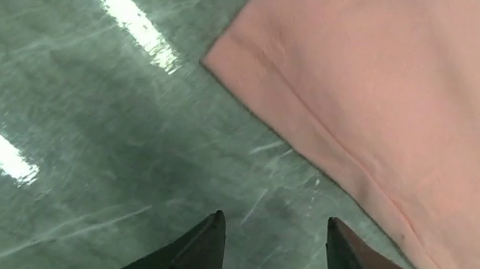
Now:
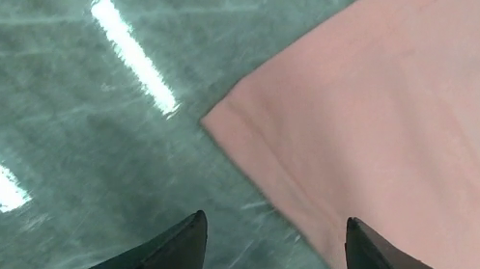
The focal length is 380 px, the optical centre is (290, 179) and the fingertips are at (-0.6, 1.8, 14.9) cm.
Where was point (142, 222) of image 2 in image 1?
[136, 177]
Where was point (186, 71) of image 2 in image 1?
out of view
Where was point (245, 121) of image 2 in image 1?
[257, 57]
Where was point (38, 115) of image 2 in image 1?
out of view
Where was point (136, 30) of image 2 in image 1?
out of view
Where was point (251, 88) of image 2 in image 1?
[259, 15]
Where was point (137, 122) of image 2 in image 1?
[113, 58]
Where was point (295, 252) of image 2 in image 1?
[315, 198]
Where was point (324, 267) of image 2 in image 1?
[359, 212]
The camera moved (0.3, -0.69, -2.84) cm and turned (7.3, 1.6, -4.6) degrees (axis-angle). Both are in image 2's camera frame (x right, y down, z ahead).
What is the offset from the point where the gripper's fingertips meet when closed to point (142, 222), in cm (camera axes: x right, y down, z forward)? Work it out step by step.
Match in image 1: (136, 177)
Lens distortion: small
Corrected for the turn = (136, 177) rotated by (-7.3, -1.6, 4.6) degrees = (121, 213)
Parallax in x = 121 − 142 = -21 px
Pixels from centre = 121 − 290 = -169 px
Depth = (focal length × move right − pixels from centre × move ahead) ÷ parallax = (380 × 0.3 − (-169) × (-2.84)) ÷ (-21) = (114 − 479.96) ÷ (-21) = -365.96 ÷ (-21) = 17.4 cm
Right of the camera = (x − centre x) × depth ÷ focal length = (142 − 290) × 17.4 ÷ 380 = -6.8 cm
Down from the camera = (y − centre y) × depth ÷ focal length = (222 − 179) × 17.4 ÷ 380 = 2.0 cm
From the fingertips = (right, down, depth) − fingertips = (-6.8, 2.0, 17.4) − (-0.6, 1.8, 14.9) = (-6.2, 0.2, 2.5) cm
Would closing now pinch that exact spot? no
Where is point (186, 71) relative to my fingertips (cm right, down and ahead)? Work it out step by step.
Match in image 1: out of view, so can't triangulate
Depth by eye ≈ 17.7 cm
Right of the camera = (x − centre x) × depth ÷ focal length = (186 − 290) × 17.7 ÷ 380 = -4.8 cm
Down from the camera = (y − centre y) × depth ÷ focal length = (71 − 179) × 17.7 ÷ 380 = -5.0 cm
From the fingertips = (right, down, depth) − fingertips = (-4.8, -5.0, 17.7) − (-0.6, 1.8, 14.9) = (-4.2, -6.8, 2.8) cm
Would closing now pinch that exact spot? no
